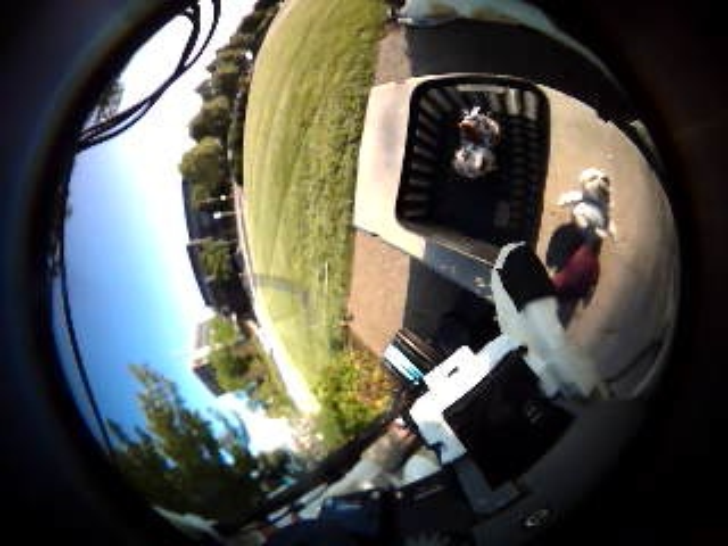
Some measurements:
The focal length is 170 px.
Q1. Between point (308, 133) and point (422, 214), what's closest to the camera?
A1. point (422, 214)

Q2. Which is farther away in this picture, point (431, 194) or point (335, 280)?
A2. point (335, 280)

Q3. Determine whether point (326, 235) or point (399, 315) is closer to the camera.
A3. point (399, 315)

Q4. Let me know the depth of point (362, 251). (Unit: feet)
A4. 5 feet

